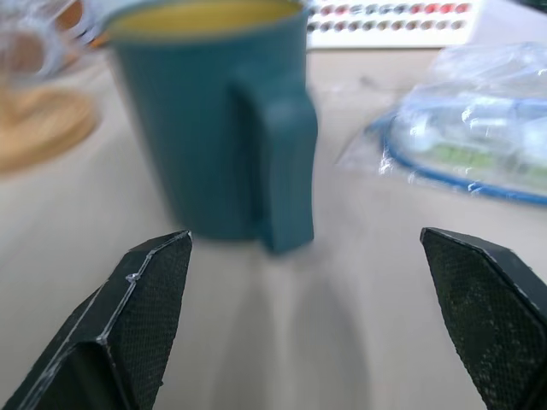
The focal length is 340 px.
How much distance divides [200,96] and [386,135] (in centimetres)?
13.7

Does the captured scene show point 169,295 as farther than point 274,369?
No

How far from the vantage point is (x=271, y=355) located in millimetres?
114

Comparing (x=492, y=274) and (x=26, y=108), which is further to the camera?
(x=26, y=108)

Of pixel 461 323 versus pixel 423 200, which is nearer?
pixel 461 323

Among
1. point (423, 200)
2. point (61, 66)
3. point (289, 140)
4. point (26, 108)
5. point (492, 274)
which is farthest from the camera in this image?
point (61, 66)

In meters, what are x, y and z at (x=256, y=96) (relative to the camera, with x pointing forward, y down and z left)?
(0.105, -0.034, 0.004)

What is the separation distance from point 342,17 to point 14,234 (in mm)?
345

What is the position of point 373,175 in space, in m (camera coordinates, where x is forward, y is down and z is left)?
(0.182, -0.016, -0.056)

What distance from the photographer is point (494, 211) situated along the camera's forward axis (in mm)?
157

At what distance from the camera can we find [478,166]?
6.97 inches

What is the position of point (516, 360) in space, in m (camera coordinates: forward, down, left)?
(0.062, 0.029, -0.046)

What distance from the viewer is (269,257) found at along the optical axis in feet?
0.478

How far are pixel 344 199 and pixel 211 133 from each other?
0.082 m

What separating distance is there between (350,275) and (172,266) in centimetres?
7.8

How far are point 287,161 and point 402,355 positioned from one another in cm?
7.4

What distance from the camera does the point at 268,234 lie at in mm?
142

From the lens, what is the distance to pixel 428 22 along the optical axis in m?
0.344

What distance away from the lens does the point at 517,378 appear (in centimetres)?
6.1

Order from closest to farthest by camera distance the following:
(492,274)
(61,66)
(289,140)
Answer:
(492,274) → (289,140) → (61,66)

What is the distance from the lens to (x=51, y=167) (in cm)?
22.2

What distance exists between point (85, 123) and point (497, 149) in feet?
0.887

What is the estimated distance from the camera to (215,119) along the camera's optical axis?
113 mm
